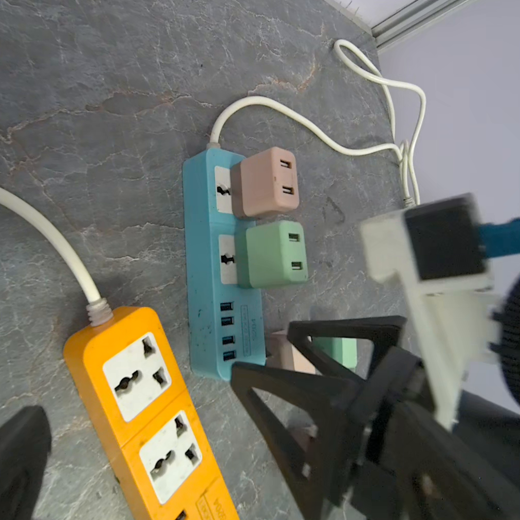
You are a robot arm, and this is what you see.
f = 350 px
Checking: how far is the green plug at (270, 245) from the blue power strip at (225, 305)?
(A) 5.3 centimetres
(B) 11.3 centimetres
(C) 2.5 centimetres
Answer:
(A) 5.3 centimetres
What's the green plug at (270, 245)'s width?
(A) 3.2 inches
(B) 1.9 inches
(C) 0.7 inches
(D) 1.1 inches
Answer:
(B) 1.9 inches
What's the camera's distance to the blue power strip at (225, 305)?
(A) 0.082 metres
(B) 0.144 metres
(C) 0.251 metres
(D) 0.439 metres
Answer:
(C) 0.251 metres
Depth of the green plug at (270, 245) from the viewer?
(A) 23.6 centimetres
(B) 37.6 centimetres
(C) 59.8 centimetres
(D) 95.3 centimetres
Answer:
(A) 23.6 centimetres
